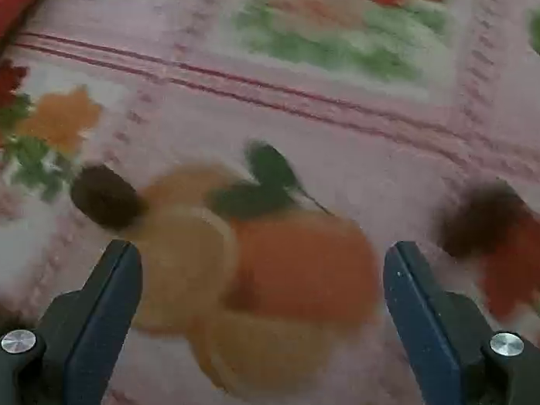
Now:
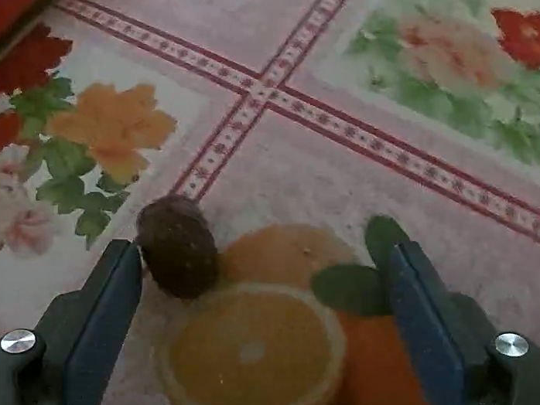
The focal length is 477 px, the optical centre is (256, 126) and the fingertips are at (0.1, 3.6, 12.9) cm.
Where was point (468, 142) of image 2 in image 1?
[334, 76]
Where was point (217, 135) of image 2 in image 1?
[133, 110]
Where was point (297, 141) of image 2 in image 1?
[193, 102]
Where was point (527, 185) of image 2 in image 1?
[390, 99]
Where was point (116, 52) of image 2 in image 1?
[59, 67]
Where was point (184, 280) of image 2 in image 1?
[113, 218]
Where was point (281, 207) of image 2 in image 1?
[183, 152]
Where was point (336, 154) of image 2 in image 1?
[223, 106]
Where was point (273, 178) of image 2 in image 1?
[176, 132]
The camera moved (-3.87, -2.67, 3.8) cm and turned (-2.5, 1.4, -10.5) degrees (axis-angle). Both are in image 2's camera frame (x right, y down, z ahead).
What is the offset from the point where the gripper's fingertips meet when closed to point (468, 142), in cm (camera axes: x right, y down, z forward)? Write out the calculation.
Match in image 1: (334, 76)
Lens distortion: too large to triangulate
Depth ≈ 13.9 cm
Right of the camera ≈ 6.6 cm
Down from the camera ≈ 0.5 cm
Offset = (right, down, depth) - fingertips = (6.6, 0.5, 13.9) - (0.1, 3.6, 12.9) = (6.5, -3.1, 1.0) cm
Between the fingers? no
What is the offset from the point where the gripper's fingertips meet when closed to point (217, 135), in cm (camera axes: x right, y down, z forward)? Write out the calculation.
Match in image 1: (133, 110)
Lens distortion: small
Corrected for the turn = (133, 110) rotated by (2.5, -1.4, 10.5) degrees = (127, 66)
Disparity in x = 127 - 217 = -90 px
Pixels from centre = 127 - 256 = -129 px
Depth = (focal length * move right - pixels from centre * move ahead) / disparity = (477 * (-3.87) - (-129) * 3.8) / (-90) = (-1845.99 - (-490.2)) / (-90) = -1355.79 / (-90) = 15.1 cm
Right of the camera = (x - centre x) * depth / focal length = (217 - 256) * 15.1 / 477 = -1.2 cm
Down from the camera = (y - centre y) * depth / focal length = (135 - 126) * 15.1 / 477 = 0.3 cm
Offset = (right, down, depth) - fingertips = (-1.2, 0.3, 15.1) - (0.1, 3.6, 12.9) = (-1.3, -3.3, 2.2) cm
Between the fingers? no
